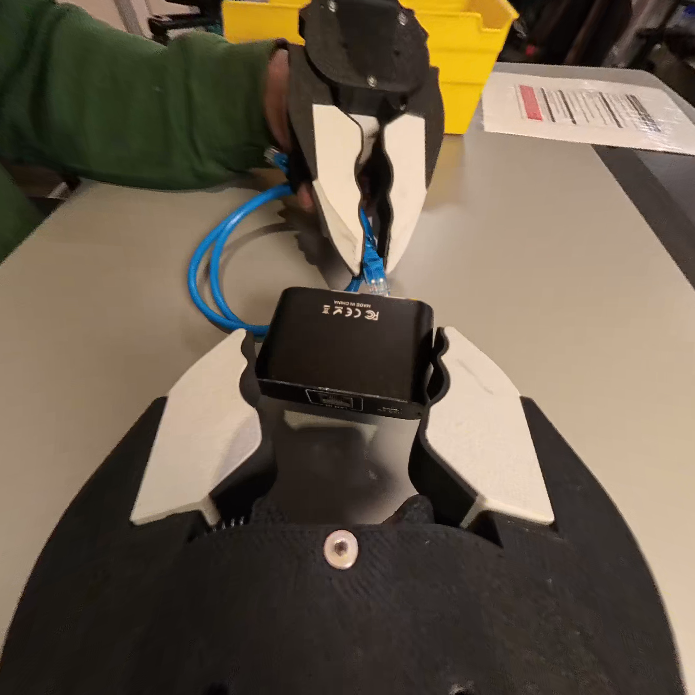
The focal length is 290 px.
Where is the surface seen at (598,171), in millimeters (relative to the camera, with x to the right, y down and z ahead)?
(286, -201, 332)

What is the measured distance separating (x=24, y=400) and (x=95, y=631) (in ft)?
0.70

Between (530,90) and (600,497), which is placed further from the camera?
(530,90)

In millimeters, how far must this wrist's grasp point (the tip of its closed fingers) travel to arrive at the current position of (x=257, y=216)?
195

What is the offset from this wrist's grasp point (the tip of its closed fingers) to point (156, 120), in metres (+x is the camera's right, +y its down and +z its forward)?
(-0.166, -0.190, 0.110)

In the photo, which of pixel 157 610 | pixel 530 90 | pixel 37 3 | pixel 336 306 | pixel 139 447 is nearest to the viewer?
pixel 157 610

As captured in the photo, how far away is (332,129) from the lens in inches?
6.39

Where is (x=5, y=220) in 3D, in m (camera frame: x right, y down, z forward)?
(-0.292, -0.109, 0.249)

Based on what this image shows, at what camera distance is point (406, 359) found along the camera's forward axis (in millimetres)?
120

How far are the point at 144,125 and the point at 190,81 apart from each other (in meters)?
0.06

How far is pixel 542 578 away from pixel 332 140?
0.20 m

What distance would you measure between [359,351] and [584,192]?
350 mm

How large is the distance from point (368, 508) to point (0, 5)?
1.487ft

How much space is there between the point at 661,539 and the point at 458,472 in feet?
0.56

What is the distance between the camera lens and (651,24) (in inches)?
53.65

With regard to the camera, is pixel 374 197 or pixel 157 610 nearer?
pixel 157 610

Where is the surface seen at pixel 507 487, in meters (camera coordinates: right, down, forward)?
(0.035, 0.030, 0.063)

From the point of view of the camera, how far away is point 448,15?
0.27 metres

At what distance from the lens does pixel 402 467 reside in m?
0.16

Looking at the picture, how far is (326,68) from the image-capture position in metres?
0.16

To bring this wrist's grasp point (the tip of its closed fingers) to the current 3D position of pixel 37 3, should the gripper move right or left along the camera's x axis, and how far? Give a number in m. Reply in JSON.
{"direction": "left", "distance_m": 0.253}

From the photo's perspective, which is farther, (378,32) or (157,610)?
(378,32)

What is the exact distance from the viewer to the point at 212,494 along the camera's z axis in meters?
0.06

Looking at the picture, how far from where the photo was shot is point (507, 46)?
2.91 meters

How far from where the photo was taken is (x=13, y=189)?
0.838 feet

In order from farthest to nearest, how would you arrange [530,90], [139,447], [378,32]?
1. [530,90]
2. [378,32]
3. [139,447]

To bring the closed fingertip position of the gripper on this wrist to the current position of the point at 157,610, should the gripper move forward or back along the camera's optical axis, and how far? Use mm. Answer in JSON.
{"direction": "back", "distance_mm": 101}
